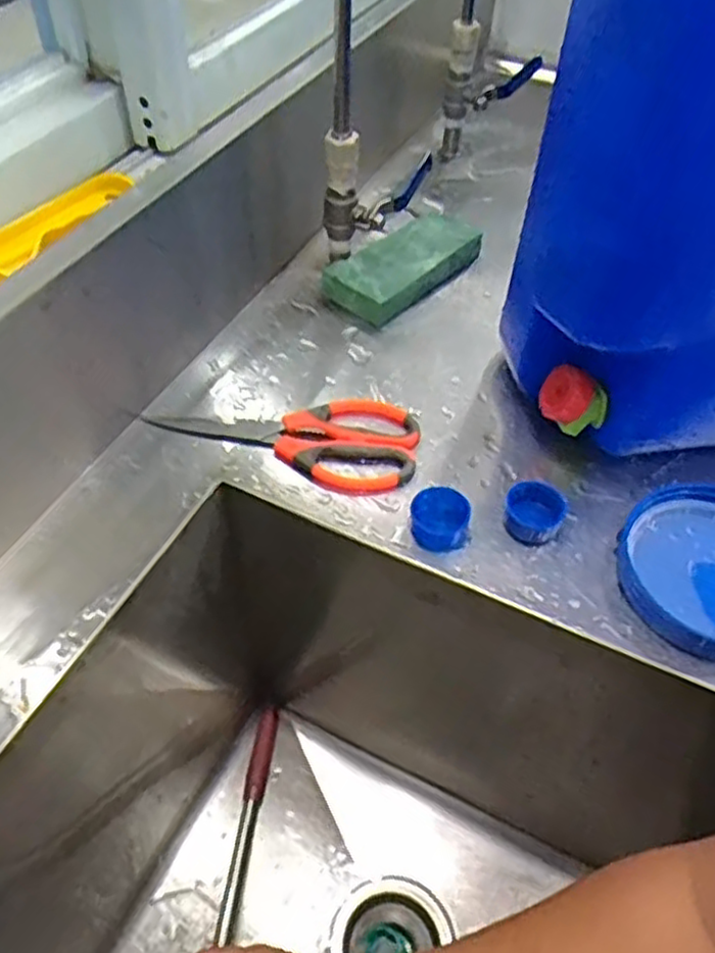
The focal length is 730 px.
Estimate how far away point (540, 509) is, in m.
0.48
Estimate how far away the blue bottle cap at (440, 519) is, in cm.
48.9
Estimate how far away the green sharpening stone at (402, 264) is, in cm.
66.7
